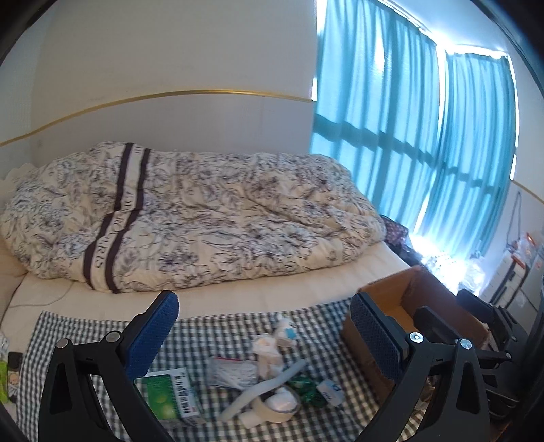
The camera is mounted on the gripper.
The tape roll seen at (277, 406) is at a depth of 24.9 cm.
The spot at (270, 88) sits 101.6 cm from the camera.
The distance between the lens and the spot at (171, 301) is 10.1 cm.
The spot at (193, 109) lies at roughly 97.8 cm from the camera.
Measured from the camera, the farther of the spot at (379, 216) and the spot at (138, 257) is the spot at (379, 216).
Looking through the camera, the spot at (377, 167) is about 155.0 cm away.
The distance between the camera and the spot at (169, 274) comes out to 50.1 cm.
